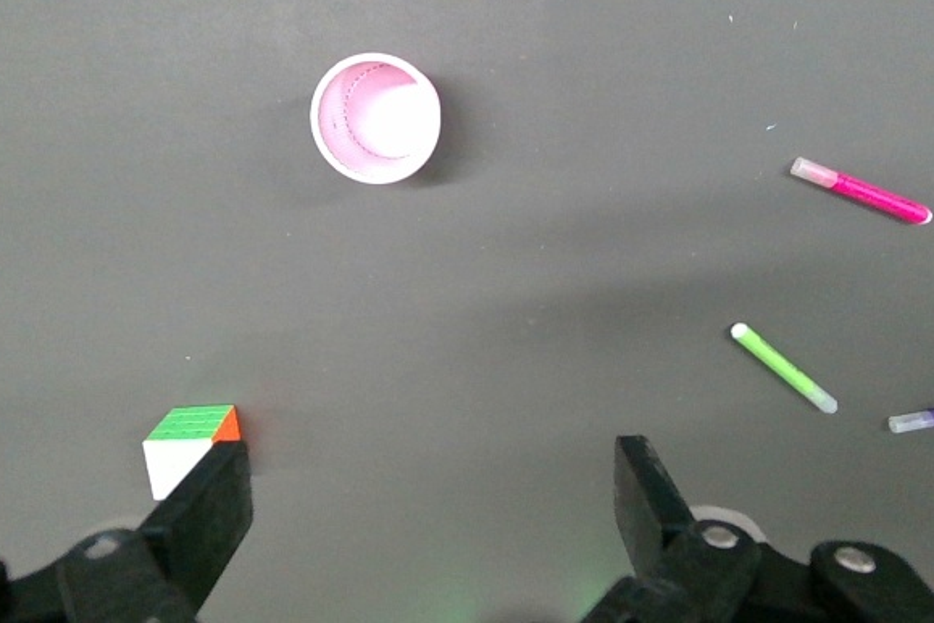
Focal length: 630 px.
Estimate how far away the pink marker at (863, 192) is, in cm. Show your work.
True span ≈ 13.2 cm
Endpoints: (794, 165), (929, 219)
Apparent span = √((929 - 794)² + (219 - 165)²) = 145 px
Distance = focal length × true span / apparent span = 630 × 13.2 / 145 = 57.4 cm
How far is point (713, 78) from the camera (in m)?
0.52
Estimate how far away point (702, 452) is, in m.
0.61
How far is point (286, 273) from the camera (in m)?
0.56
